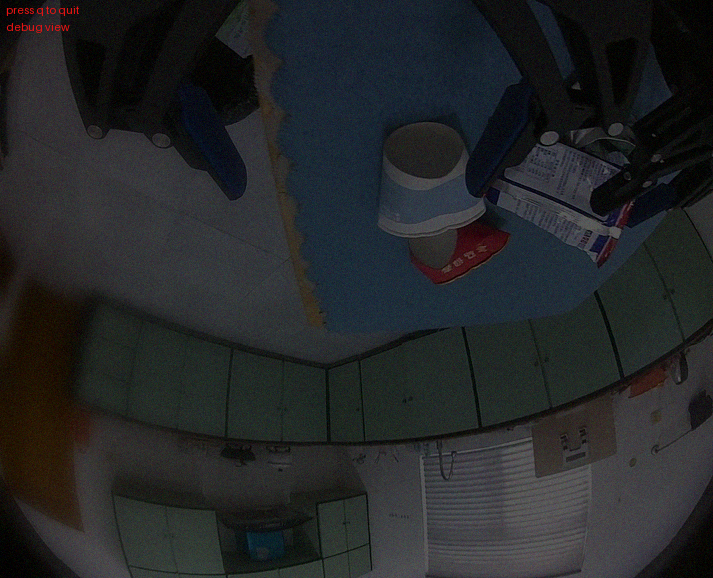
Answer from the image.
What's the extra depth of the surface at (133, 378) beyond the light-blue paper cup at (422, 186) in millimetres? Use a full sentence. Along the viewing axis, the surface at (133, 378) lies beyond the light-blue paper cup at (422, 186) by 1083 millimeters.
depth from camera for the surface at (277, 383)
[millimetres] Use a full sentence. The camera sees the surface at (277, 383) at a depth of 2033 millimeters.
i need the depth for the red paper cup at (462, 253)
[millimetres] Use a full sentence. The camera is separated from the red paper cup at (462, 253) by 207 millimeters.
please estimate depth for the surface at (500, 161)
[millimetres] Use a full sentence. The surface at (500, 161) has a depth from the camera of 81 millimeters.
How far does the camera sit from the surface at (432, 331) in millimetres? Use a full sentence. The surface at (432, 331) appears at a camera distance of 1830 millimeters.
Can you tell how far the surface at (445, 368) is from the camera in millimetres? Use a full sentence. Relative to the camera, the surface at (445, 368) sits at a depth of 1621 millimeters.
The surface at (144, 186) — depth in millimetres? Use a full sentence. By my estimate, the surface at (144, 186) is 706 millimeters from the camera.
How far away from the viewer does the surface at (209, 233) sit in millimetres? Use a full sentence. The surface at (209, 233) has a depth from the camera of 936 millimeters.
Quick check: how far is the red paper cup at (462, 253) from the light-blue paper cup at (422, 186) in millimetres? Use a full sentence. From the red paper cup at (462, 253) to the light-blue paper cup at (422, 186) it is 85 millimeters.
